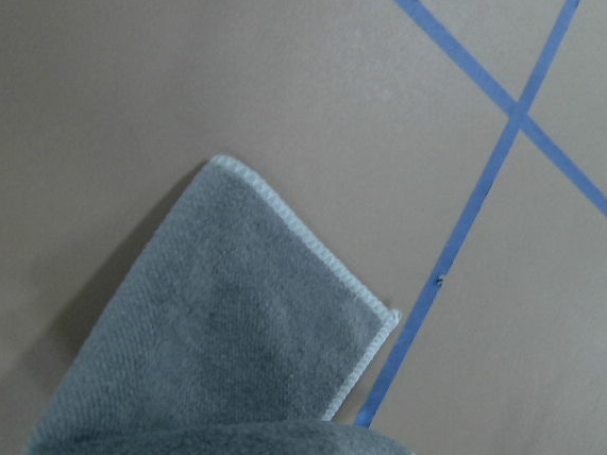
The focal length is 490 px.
estimated 3D distance, point x=41, y=195 to point x=247, y=318 (cm):
9.6
distance from camera to point x=357, y=13 (cm):
23.5
farther of point x=94, y=407 and point x=247, y=318:
point x=247, y=318
point x=389, y=158 or point x=41, y=195 nearer camera:
point x=41, y=195
Distance (point x=94, y=407, point x=357, y=13) (cm):
20.7
depth reading for point x=20, y=317 (cm):
18.5
camera depth of point x=275, y=245 (cm):
22.2
